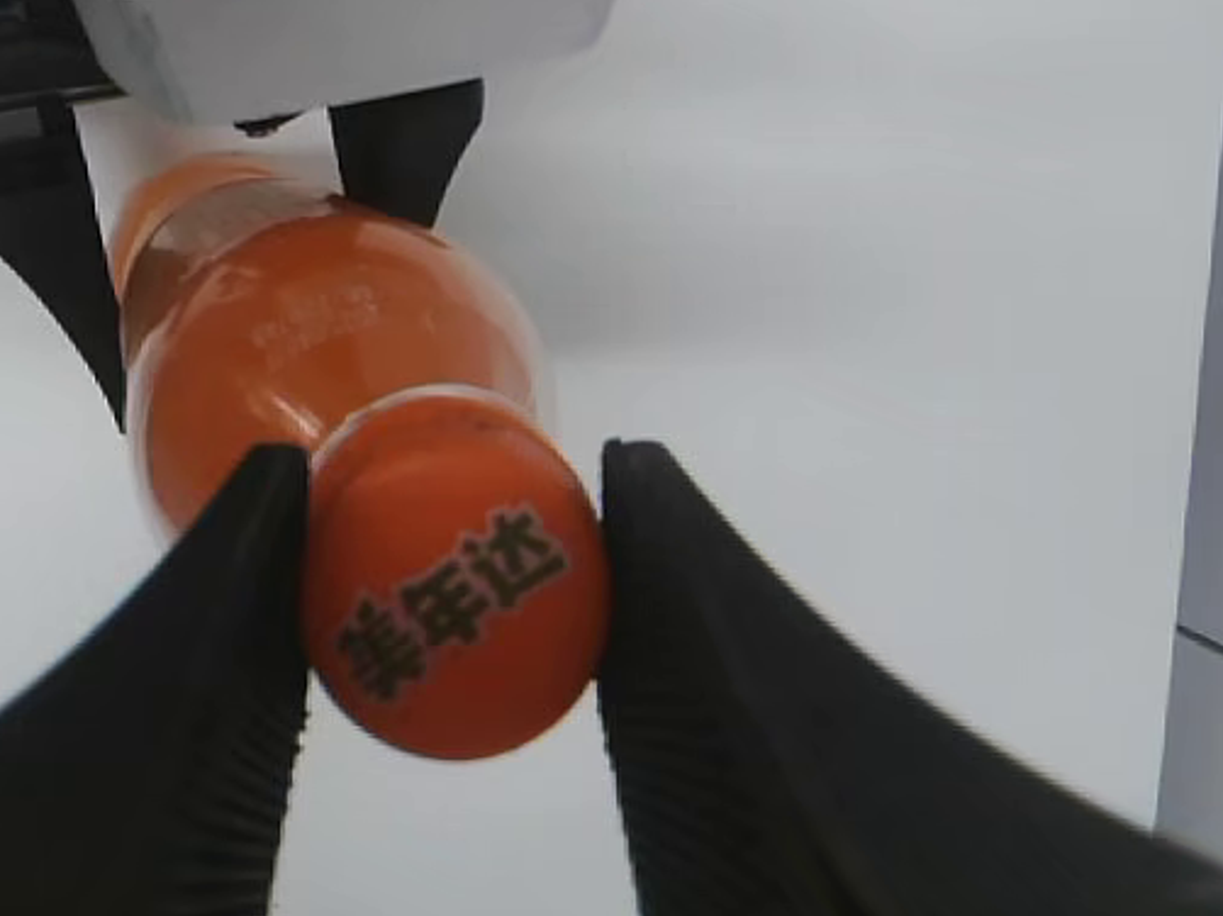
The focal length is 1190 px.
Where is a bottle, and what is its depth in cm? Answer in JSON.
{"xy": [305, 320], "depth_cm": 15.2}
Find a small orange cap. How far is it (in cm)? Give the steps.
Location: (456, 583)
Endpoints: (455, 395), (455, 758)
Size in the image = 758 - 395 = 363 px
Real size ≈ 3.3 cm
Distance from the camera = focal length · real size / size in the image = 1190 · 3.3 / 363 = 10.8 cm
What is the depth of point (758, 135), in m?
0.377
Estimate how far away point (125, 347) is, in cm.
21.6
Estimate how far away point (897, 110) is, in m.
0.390
